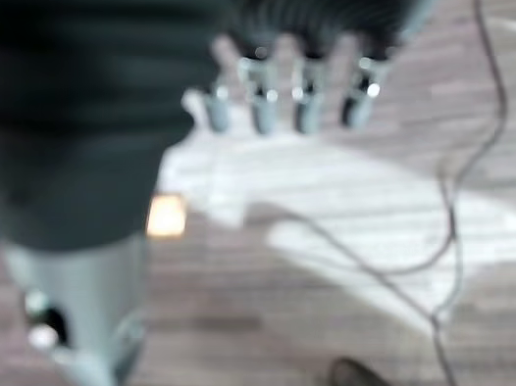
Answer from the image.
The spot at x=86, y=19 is 47 cm above the floor.
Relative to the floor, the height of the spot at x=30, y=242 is 45 cm.
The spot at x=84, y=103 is 46 cm above the floor.
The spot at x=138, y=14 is 46 cm above the floor.
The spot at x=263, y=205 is 0 cm above the floor.
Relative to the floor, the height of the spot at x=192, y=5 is 46 cm.
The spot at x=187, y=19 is 46 cm above the floor.
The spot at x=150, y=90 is 45 cm above the floor.
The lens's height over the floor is 50 cm.
